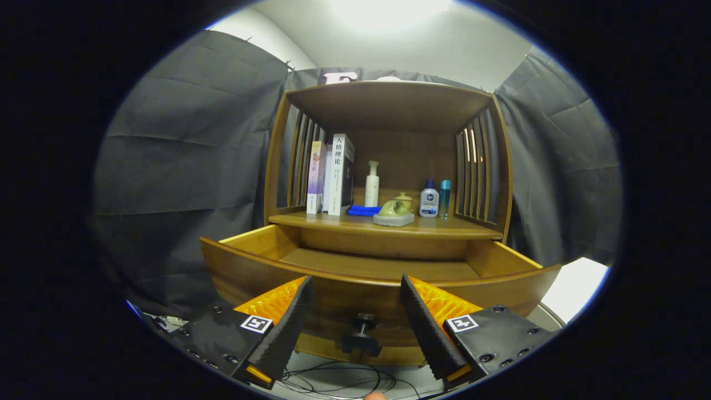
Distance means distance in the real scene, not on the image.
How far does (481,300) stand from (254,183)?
41.58 inches

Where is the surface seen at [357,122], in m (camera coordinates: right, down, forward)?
(-0.012, -0.359, 0.605)

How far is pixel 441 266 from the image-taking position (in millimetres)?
411

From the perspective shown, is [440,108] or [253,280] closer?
[253,280]

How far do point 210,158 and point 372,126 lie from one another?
81.2 cm

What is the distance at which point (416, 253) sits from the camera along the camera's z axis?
0.464 metres

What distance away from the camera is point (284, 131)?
405 mm

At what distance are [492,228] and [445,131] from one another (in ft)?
1.523

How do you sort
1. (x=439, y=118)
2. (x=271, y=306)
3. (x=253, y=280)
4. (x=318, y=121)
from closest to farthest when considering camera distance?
1. (x=271, y=306)
2. (x=253, y=280)
3. (x=439, y=118)
4. (x=318, y=121)

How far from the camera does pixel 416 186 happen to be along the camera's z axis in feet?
2.186

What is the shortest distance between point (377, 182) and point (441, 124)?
0.341 m

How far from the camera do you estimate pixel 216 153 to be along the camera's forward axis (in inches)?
26.96

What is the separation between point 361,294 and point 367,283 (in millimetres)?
16

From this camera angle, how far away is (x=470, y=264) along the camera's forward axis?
39.2cm

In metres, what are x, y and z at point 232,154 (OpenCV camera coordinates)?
(-0.708, -0.333, 0.783)

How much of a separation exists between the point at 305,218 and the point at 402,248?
0.874 feet

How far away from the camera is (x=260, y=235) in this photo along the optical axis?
1.118 feet

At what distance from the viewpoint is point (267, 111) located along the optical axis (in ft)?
3.130

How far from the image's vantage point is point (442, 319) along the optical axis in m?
0.074

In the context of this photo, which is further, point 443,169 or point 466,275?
point 443,169

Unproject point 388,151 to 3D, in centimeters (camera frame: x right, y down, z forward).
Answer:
(10.9, -24.9, 68.0)

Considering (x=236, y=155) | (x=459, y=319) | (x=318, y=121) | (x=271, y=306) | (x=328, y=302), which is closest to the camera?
(x=459, y=319)
